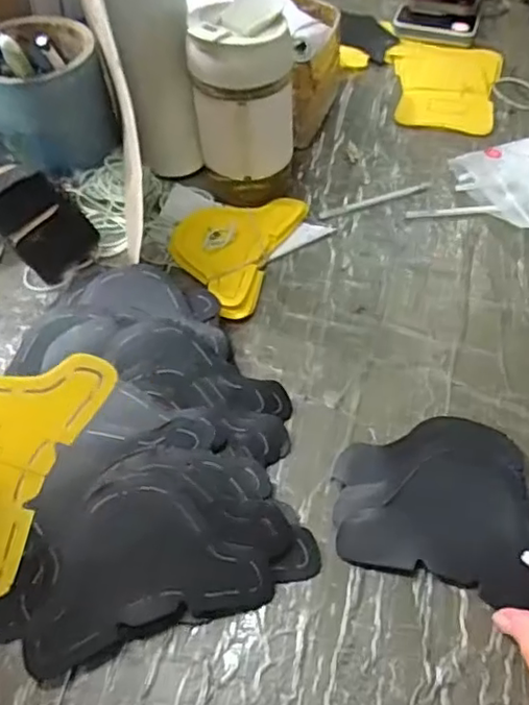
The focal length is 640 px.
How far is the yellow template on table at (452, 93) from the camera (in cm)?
69.5
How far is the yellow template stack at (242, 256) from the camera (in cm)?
54.4
